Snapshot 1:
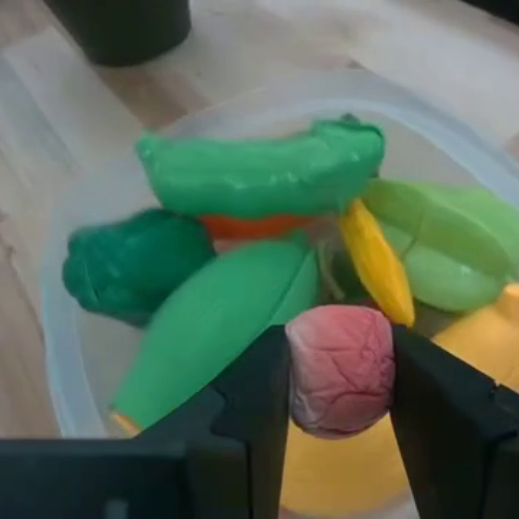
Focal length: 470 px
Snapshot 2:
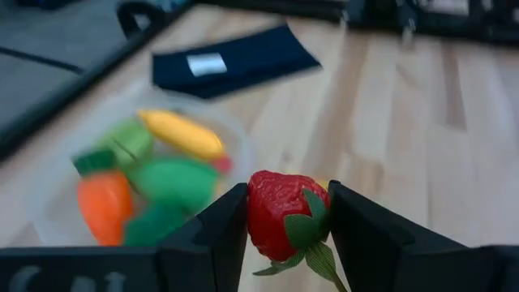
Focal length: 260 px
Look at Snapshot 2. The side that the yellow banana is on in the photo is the left.
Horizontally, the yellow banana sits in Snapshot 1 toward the right.
